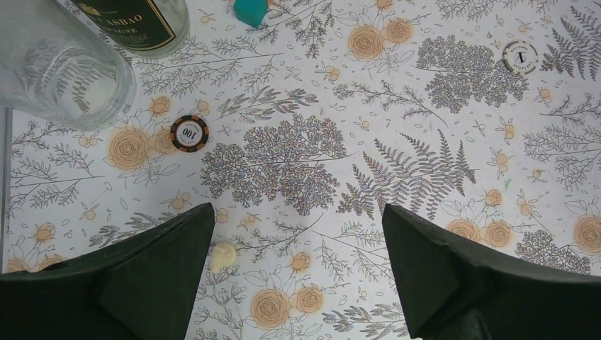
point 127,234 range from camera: 31 cm
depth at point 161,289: 9 cm
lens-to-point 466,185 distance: 33 cm
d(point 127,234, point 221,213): 10 cm
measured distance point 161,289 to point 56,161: 31 cm
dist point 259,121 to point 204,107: 6 cm
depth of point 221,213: 31 cm
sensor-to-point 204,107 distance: 32 cm
